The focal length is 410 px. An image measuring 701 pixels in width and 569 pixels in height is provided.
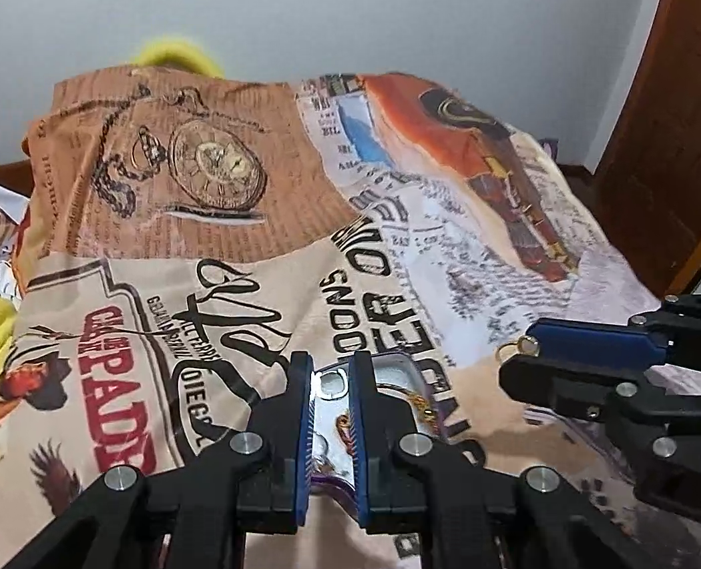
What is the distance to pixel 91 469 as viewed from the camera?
16.9 centimetres

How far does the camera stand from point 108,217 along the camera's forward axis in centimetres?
35.4

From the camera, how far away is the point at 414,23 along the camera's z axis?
1171 millimetres

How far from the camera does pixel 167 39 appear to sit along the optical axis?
38.02 inches

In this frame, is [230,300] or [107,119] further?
[107,119]

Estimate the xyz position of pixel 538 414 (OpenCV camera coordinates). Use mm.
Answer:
(114, 80, 222)

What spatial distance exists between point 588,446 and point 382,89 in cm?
63.3

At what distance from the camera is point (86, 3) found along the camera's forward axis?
2.551 feet

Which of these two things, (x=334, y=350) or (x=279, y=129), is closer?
(x=334, y=350)

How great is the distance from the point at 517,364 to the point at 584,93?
80.52 inches

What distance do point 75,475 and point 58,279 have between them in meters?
0.23

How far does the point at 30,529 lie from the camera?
14.0cm

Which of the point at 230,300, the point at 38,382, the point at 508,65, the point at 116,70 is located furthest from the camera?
the point at 508,65

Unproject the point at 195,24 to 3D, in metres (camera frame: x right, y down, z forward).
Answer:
(-0.451, -0.760, 0.963)

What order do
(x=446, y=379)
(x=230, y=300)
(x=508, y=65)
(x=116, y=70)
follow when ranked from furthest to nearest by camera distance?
(x=508, y=65), (x=116, y=70), (x=230, y=300), (x=446, y=379)

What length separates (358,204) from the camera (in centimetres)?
46.6

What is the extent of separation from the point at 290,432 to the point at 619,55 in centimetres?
224.9

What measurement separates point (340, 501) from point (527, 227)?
16.05 inches

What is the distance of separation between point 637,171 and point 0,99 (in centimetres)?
264.1

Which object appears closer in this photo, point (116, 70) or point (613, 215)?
point (116, 70)

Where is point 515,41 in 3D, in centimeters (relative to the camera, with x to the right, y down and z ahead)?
(66.4, -94.2, 131.3)

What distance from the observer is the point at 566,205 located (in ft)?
1.76

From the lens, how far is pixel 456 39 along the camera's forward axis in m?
1.25
